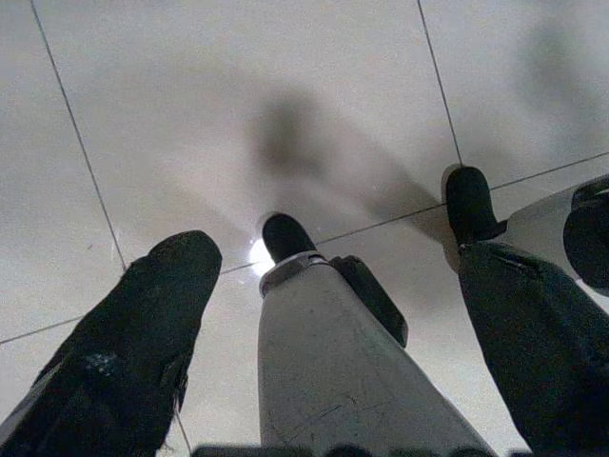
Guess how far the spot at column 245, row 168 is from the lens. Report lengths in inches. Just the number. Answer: 23.6
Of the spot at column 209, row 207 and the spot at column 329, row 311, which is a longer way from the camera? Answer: spot at column 209, row 207
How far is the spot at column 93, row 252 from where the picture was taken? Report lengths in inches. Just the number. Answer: 23.0
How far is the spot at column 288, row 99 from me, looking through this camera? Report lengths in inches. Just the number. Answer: 23.5
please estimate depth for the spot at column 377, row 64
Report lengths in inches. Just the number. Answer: 23.8
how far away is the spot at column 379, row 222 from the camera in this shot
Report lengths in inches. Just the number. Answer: 24.5
